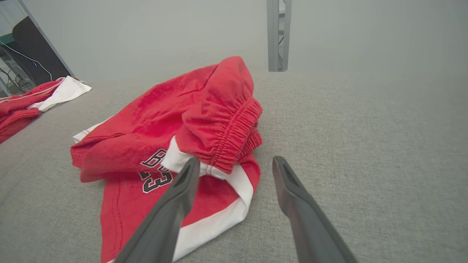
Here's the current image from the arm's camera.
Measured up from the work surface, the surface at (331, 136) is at 0.0 centimeters.
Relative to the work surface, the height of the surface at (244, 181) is 2.6 centimeters.
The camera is 14.9 centimeters above the work surface.
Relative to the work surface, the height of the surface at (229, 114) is 7.9 centimeters.
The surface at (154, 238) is 9.0 centimeters above the work surface.
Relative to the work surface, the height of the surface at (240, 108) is 7.8 centimeters.
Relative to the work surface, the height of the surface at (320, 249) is 8.0 centimeters.
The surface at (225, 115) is 8.0 centimeters above the work surface.
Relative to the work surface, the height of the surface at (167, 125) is 4.1 centimeters.
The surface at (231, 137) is 7.0 centimeters above the work surface.
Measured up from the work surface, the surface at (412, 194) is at 0.0 centimeters.
